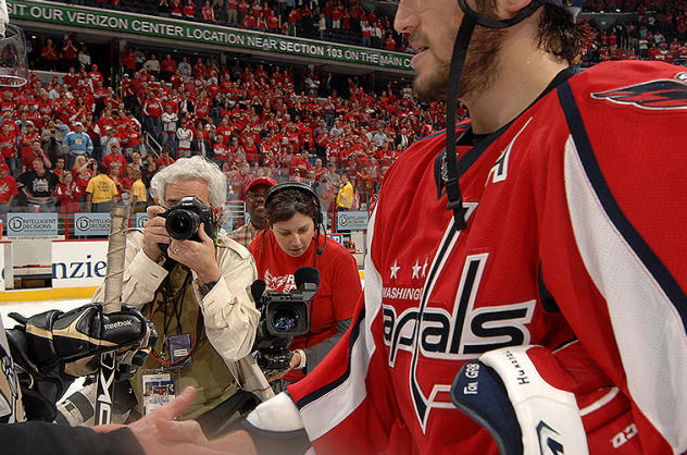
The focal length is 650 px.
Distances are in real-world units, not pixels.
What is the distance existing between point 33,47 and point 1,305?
11.1 metres

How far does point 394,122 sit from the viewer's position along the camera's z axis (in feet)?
62.2

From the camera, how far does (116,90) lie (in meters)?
15.3

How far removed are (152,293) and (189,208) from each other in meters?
0.35

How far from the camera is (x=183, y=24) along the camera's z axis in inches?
655

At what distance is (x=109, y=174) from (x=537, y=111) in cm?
905

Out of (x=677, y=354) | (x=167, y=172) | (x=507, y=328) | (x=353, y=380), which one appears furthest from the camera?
(x=167, y=172)

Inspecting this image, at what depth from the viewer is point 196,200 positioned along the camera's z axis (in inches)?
88.1

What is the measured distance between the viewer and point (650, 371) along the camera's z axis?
0.71 metres

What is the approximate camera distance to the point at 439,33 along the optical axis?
1119 mm

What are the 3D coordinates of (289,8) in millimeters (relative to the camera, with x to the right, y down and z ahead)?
(-1643, -6697, 19703)

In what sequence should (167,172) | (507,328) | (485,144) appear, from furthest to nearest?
(167,172) > (485,144) > (507,328)

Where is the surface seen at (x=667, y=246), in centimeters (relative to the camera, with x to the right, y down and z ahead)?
(35, 2, 69)

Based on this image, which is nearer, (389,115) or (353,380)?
(353,380)

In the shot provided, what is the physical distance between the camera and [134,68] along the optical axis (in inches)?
631

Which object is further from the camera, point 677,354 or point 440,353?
point 440,353

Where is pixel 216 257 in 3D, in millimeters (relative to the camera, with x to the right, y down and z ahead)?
(-476, 111, 2456)

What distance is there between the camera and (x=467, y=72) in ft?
3.59

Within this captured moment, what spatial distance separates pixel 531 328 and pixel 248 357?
5.10 ft

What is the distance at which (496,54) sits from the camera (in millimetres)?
1076

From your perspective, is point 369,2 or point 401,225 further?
point 369,2

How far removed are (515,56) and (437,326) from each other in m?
0.46

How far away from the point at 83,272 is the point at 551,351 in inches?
305
